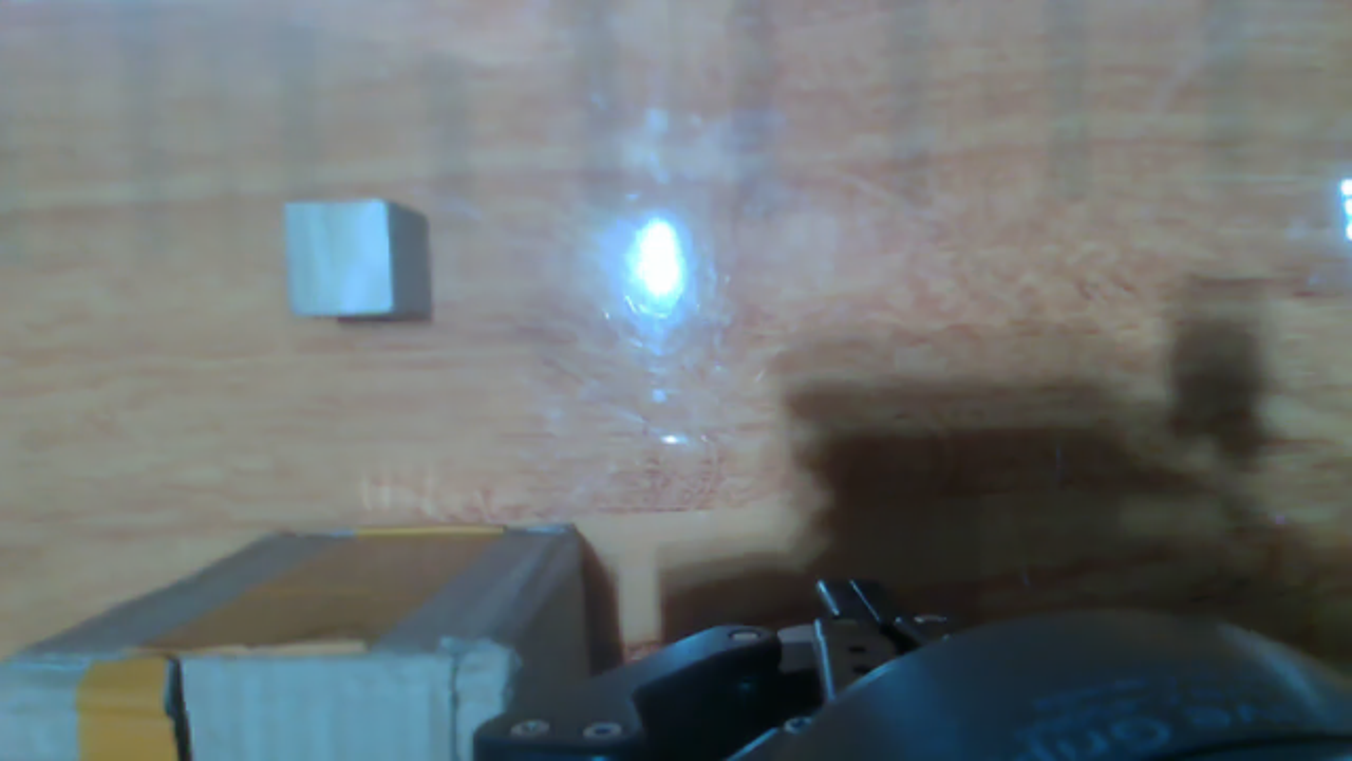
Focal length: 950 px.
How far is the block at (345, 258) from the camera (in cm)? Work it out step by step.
Real size ≈ 3.9 cm
Endpoints: (288, 258), (429, 258)
Size in pixels = 429 - 288 = 141 px
Distance = focal length * real size / size in pixels = 950 * 3.9 / 141 = 26.3 cm
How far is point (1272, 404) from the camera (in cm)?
28.1
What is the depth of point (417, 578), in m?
0.237
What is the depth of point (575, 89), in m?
0.282
